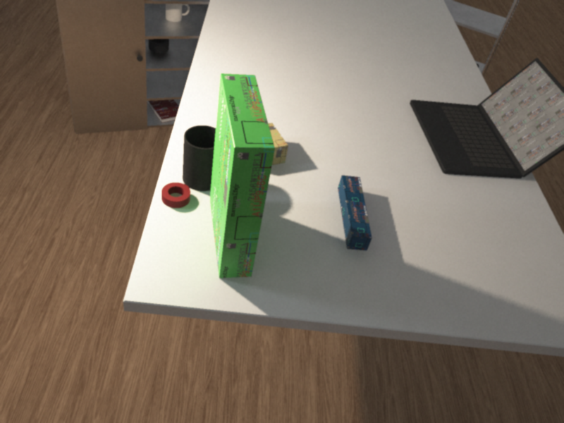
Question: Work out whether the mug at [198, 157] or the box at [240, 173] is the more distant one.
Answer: the mug

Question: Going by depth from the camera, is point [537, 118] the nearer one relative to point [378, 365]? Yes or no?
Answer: yes

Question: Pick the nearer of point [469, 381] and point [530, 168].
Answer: point [530, 168]

